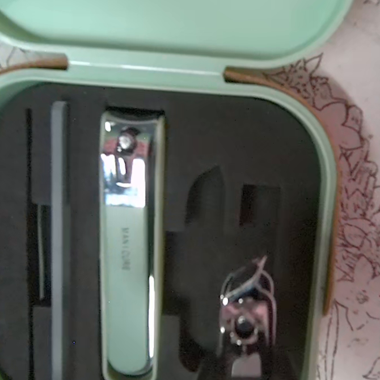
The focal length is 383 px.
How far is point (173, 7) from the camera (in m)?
0.102
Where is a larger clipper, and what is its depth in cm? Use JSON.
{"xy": [129, 240], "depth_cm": 11.5}
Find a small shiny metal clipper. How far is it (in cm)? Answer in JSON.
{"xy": [242, 300], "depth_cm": 9.0}
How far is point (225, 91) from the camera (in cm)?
10.7
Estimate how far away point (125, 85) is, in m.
0.104
